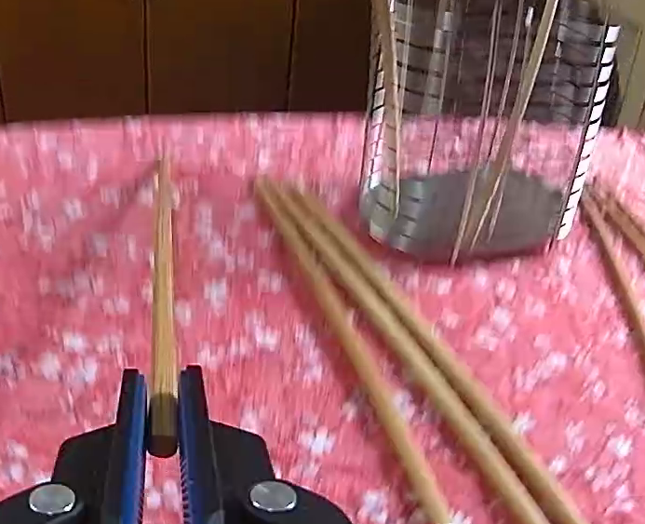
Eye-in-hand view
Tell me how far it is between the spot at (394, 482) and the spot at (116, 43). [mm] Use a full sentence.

The vector from the spot at (394, 482) to the spot at (116, 43) has a length of 1327mm.

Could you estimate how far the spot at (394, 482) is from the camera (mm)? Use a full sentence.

The spot at (394, 482) lies at roughly 199mm from the camera.

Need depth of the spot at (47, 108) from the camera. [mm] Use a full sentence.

The picture puts the spot at (47, 108) at a depth of 1298mm.

